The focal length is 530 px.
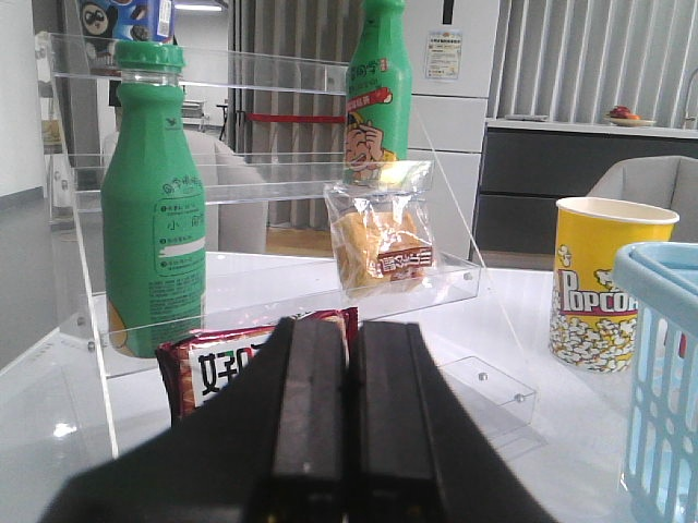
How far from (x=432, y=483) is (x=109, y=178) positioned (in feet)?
1.061

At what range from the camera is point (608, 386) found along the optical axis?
564 millimetres

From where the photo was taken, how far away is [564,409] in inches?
20.46

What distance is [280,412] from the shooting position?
8.2 centimetres

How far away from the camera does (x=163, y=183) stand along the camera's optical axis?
1.106 feet

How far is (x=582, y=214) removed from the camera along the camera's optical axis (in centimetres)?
55.3

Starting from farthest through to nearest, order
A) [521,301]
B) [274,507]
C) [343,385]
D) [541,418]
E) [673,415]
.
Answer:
[521,301] > [541,418] > [673,415] > [343,385] > [274,507]

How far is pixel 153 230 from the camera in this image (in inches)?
13.38

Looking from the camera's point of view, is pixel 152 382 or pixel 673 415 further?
pixel 152 382

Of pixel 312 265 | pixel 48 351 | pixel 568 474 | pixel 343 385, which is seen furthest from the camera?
pixel 312 265

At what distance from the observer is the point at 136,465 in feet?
0.222

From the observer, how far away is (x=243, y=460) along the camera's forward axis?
0.071 metres

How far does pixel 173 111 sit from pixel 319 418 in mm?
302

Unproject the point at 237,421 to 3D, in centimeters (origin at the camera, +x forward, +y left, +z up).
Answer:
(7.9, 1.7, -2.7)

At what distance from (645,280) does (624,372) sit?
0.319m

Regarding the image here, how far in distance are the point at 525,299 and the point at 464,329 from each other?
16.9 centimetres

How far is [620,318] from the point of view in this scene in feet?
1.859

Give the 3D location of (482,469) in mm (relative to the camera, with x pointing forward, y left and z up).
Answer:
(73, -18, -31)

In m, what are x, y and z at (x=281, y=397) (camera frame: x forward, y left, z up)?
(0.086, 0.011, -0.026)

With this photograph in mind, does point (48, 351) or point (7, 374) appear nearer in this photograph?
point (7, 374)

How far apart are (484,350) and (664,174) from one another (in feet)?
4.268

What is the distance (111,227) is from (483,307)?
21.88 inches

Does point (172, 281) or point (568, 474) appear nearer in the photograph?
point (172, 281)
